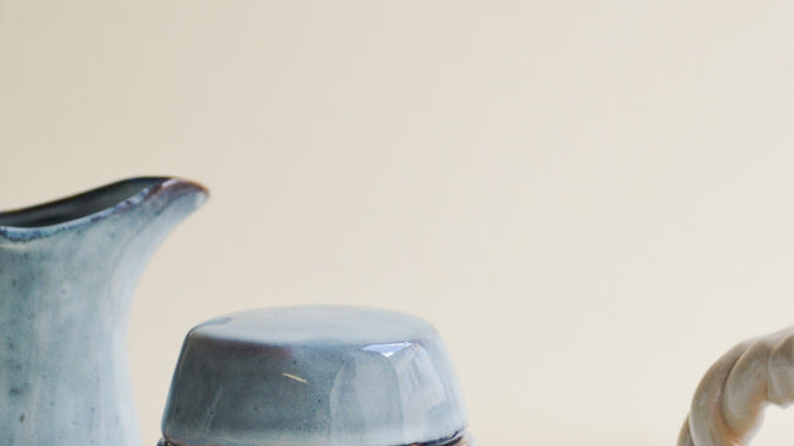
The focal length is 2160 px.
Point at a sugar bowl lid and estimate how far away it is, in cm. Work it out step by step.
Pixel: (314, 386)
Edges: (170, 395), (455, 382)
Span in the image = √((455 - 170)² + (395 - 382)²) = 285 px
Real span ≈ 6.1 cm
Depth = focal length · real span / span in the image = 2160 · 6.1 / 285 = 46.2 cm
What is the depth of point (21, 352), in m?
0.534
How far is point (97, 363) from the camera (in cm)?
54.6
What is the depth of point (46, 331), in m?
0.536
